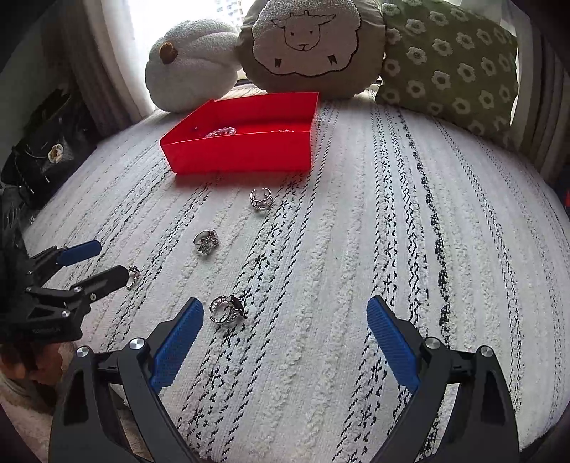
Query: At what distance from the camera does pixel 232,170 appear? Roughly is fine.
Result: 10 inches
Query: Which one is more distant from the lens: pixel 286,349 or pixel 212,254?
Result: pixel 212,254
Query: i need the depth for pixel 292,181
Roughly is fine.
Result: 9 inches
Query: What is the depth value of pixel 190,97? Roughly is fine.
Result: 18 inches
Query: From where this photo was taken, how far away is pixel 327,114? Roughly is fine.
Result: 14 inches
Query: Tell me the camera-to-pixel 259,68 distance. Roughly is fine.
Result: 16 inches
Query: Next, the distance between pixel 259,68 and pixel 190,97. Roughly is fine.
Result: 8 inches
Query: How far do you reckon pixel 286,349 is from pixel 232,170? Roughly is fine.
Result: 9 inches
